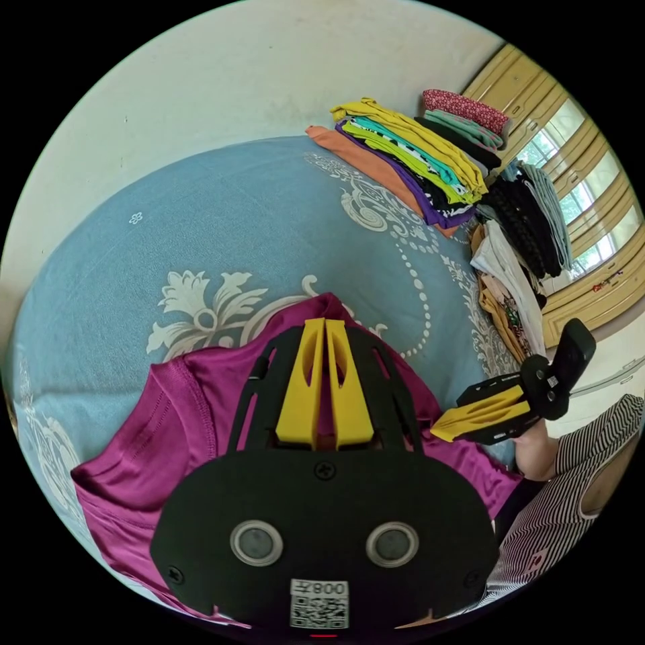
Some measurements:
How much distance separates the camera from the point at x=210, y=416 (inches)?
Seen from the camera, the point at x=210, y=416 lies at a depth of 6.3 inches.
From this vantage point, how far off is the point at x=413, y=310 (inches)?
Relative to the camera, the point at x=413, y=310 sits at a depth of 11.8 inches.
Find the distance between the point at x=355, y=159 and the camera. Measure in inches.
In camera coordinates, the point at x=355, y=159 has a depth of 15.8 inches.
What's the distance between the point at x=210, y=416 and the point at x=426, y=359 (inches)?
The 3D distance between the point at x=210, y=416 and the point at x=426, y=359 comes to 12.1 inches.
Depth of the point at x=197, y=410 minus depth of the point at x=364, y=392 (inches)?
The depth gap between the point at x=364, y=392 and the farther point at x=197, y=410 is 2.9 inches.
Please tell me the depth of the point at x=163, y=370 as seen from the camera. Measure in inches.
The distance between the lens and the point at x=163, y=370 is 5.2 inches.
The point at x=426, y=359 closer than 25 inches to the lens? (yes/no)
yes
